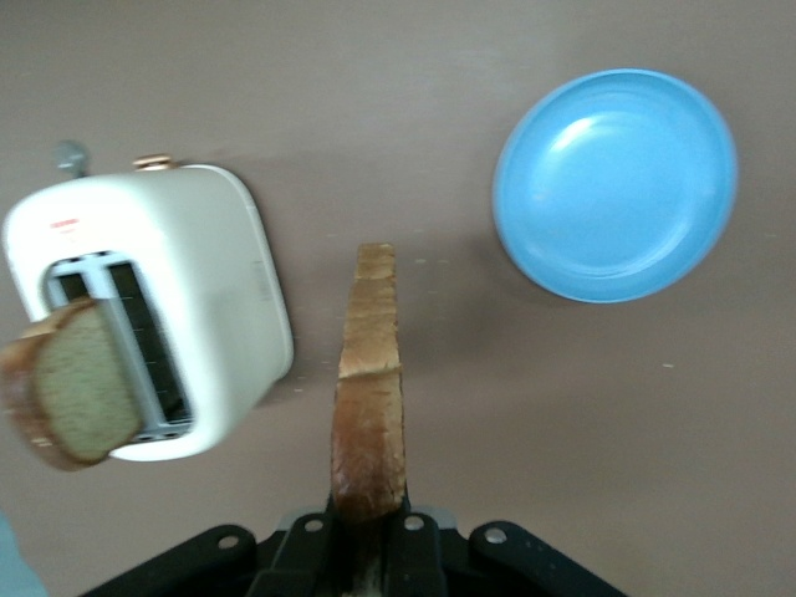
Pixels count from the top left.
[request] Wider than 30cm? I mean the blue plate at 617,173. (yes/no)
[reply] no
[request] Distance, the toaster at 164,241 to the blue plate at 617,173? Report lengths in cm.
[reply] I'd say 37.6cm.
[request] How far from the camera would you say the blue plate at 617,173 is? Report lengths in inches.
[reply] It's about 16.9in away.
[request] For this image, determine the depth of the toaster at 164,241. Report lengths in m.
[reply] The depth is 0.330m.
